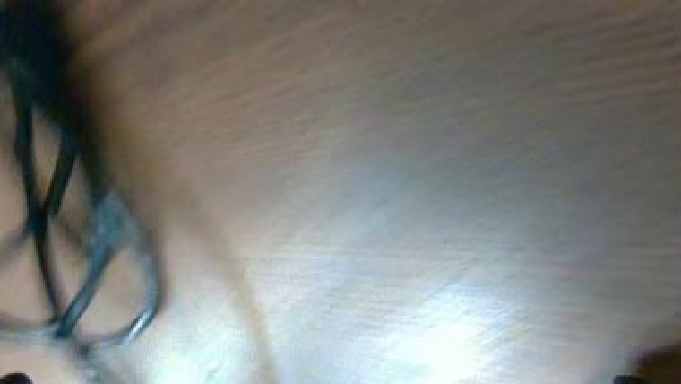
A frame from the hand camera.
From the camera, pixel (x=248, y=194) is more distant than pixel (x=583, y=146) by 66 millimeters.
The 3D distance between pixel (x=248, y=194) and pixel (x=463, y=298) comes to 64 millimeters.
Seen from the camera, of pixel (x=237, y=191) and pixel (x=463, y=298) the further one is pixel (x=237, y=191).
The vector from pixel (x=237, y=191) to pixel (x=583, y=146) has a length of 93 millimeters.
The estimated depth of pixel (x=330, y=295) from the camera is 146 millimeters.
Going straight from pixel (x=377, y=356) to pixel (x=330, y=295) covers 19 millimeters.
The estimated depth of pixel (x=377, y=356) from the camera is 143 millimeters.
